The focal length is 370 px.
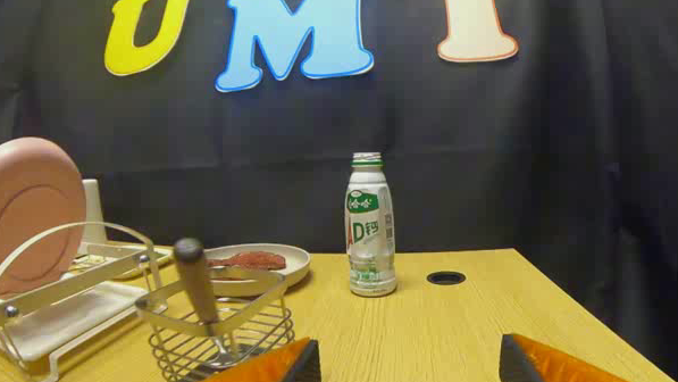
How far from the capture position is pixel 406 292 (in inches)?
17.69

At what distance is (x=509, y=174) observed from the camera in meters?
0.65

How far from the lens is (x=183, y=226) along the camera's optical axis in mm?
769

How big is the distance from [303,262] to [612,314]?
25.63 inches

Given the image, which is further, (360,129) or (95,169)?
(95,169)

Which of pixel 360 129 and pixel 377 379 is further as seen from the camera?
pixel 360 129

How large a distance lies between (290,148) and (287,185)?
0.273 feet

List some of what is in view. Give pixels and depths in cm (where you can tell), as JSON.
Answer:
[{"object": "wire basket", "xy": [220, 327]}, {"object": "pink plate", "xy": [17, 213]}, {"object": "spoon", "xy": [199, 283]}, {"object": "bottle", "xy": [370, 227], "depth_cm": 43.7}, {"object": "dish rack", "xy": [24, 306]}]

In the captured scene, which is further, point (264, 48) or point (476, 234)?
point (264, 48)

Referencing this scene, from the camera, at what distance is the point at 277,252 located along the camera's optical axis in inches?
24.62

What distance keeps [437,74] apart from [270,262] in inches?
19.37

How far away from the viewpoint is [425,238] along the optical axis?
2.223ft

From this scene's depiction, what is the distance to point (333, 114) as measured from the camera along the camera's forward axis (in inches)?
27.71

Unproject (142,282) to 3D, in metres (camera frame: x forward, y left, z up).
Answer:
(0.507, 0.314, -0.156)

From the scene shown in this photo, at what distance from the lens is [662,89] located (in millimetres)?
443

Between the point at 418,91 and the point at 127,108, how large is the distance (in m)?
0.69

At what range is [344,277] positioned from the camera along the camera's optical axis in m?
0.53

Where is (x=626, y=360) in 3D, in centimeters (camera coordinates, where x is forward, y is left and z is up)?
(20.2, -22.2, -16.1)
